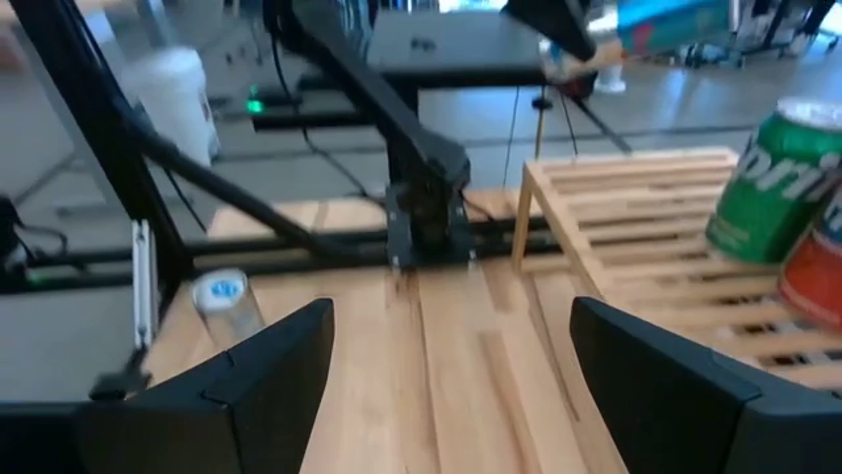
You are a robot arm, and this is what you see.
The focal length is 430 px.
Input: From the camera's view, if the gripper moved a little leftward, would the space between it and the green can near column 784, row 178 get larger or smaller?
Output: Larger
Input: Turn this picture upside down. Is the red can near column 811, row 277 then on the left or right of the silver can near column 224, row 296?
Output: Left
Input: To come at the green can near column 784, row 178 from its side facing away from the gripper, should you approach it from its right or left, in the camera's view?
Output: Right
Input: Would tapping the silver can near column 224, row 296 from the right move it closer to the middle of the image?
Output: No
